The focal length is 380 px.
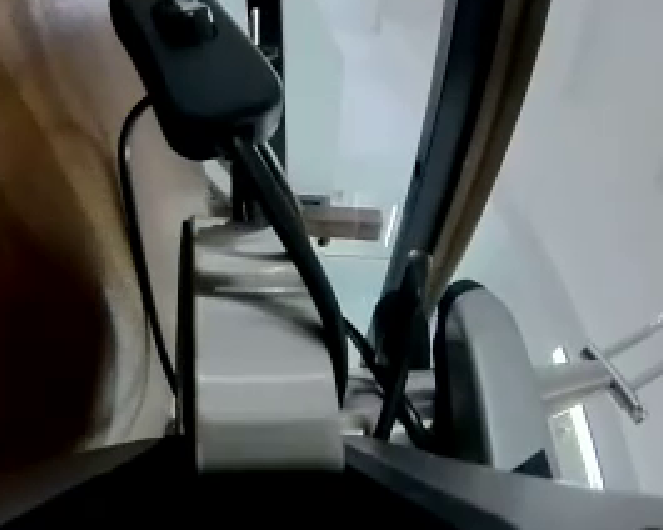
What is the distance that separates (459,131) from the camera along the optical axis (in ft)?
1.172

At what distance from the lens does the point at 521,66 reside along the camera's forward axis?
302 mm

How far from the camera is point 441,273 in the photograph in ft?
1.627

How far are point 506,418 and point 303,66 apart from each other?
188.6 cm

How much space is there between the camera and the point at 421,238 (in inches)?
18.12

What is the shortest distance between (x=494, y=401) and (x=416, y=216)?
1.134ft

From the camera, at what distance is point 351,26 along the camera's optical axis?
550.5 centimetres

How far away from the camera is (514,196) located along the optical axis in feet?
8.165

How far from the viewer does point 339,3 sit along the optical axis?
5.252 meters

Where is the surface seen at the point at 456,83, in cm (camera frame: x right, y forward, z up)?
(11.8, 32.6, 16.2)

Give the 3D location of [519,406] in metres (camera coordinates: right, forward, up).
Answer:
(0.063, 0.119, -0.046)

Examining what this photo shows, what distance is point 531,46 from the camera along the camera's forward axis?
288 millimetres

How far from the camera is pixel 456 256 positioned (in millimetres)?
472

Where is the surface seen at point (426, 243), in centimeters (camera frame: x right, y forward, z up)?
(11.6, 46.5, 2.6)
